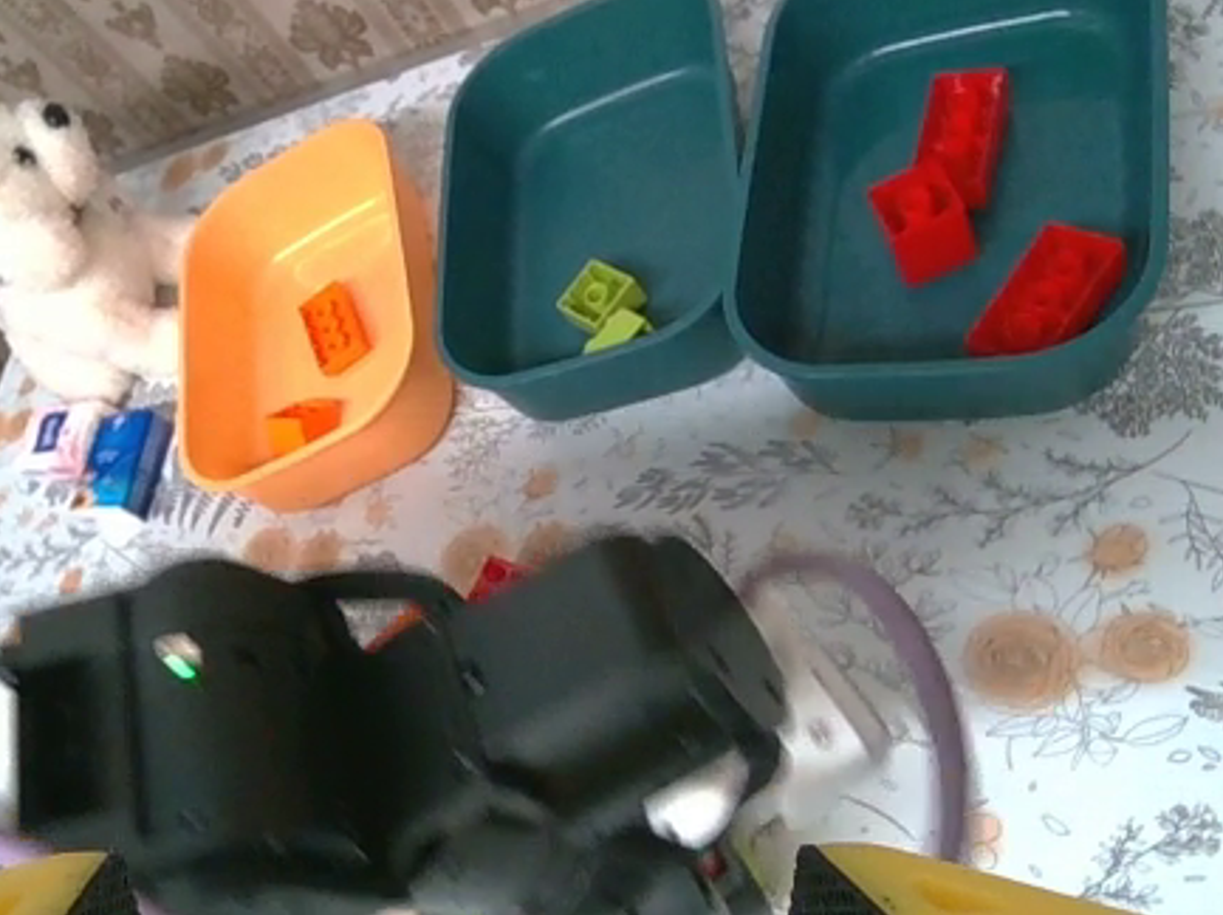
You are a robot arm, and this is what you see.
Looking at this photo, is the light green lego @ x=603, y=289 or the red lego @ x=916, y=204 farther from where the picture was taken?
=> The light green lego is further away.
The red lego @ x=916, y=204 — how long is it? Report lengths in m.
=> I make the red lego @ x=916, y=204 about 0.048 m.
How far is the red lego @ x=916, y=204 located from the light green lego @ x=603, y=289? Report lengths in m.
=> ~0.161 m
